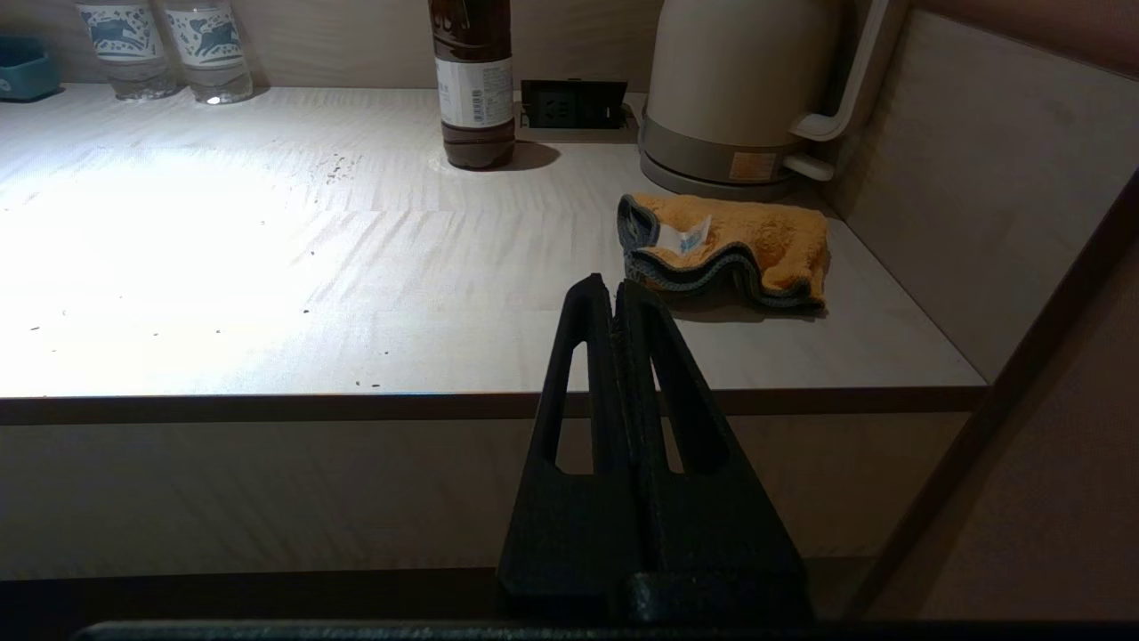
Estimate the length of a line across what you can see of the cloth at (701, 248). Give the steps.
Actual size ≈ 14.0 cm
Endpoints: (620, 241), (827, 261)
Apparent size = √((827 - 620)² + (261 - 241)²) = 208 px
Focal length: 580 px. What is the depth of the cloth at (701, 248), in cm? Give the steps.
Distance from the camera = focal length × actual size / apparent size = 580 × 14.0 / 208 = 39.0 cm
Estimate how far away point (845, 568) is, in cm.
42.7
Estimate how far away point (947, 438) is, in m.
0.337
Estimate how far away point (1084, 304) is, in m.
0.278
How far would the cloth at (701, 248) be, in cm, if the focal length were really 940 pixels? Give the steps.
Distance from the camera = focal length × actual size / apparent size = 940 × 14.0 / 208 = 63.3 cm
